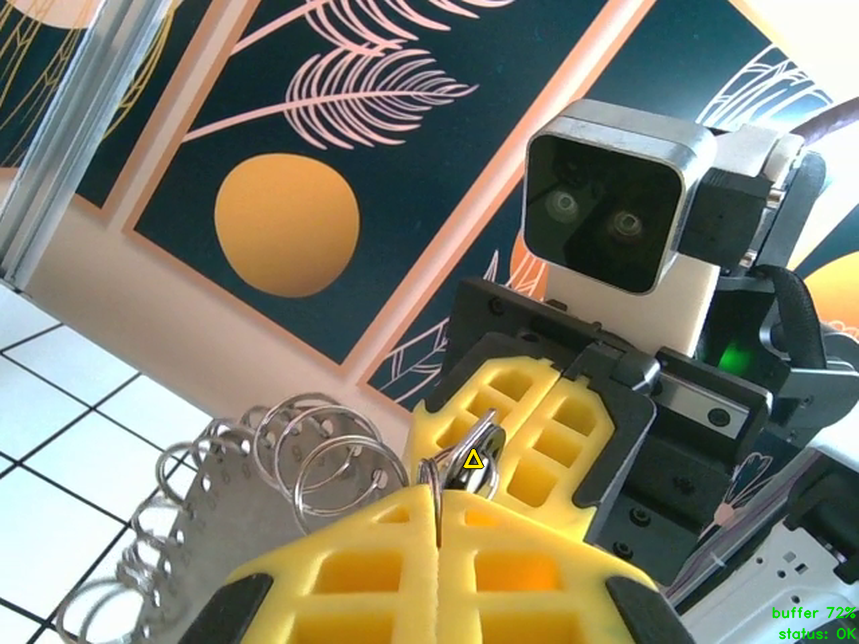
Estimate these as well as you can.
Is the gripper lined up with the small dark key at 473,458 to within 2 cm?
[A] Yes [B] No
[A]
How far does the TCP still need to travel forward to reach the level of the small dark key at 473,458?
1.8 cm
